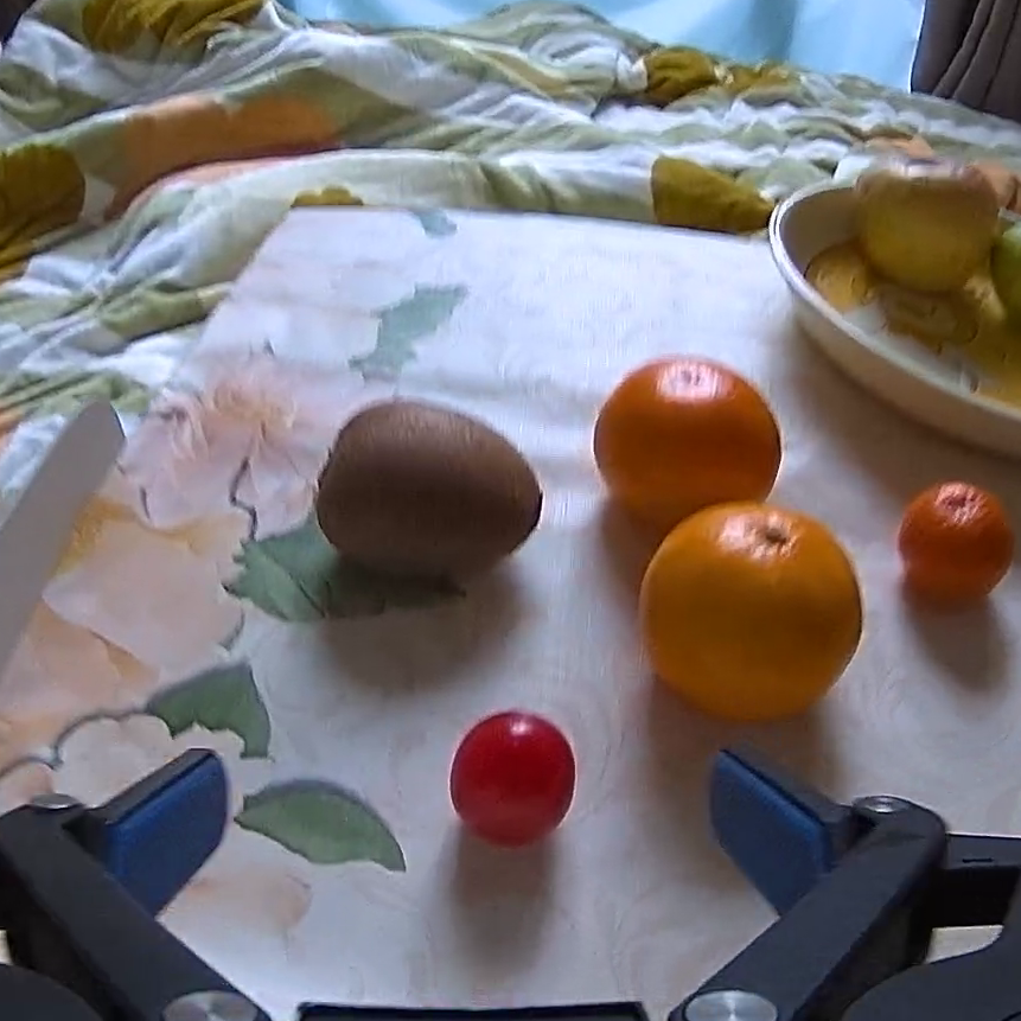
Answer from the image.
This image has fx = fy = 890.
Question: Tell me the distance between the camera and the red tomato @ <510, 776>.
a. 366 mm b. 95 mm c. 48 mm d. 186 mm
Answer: d.

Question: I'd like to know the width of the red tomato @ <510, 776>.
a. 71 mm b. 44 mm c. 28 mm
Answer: c.

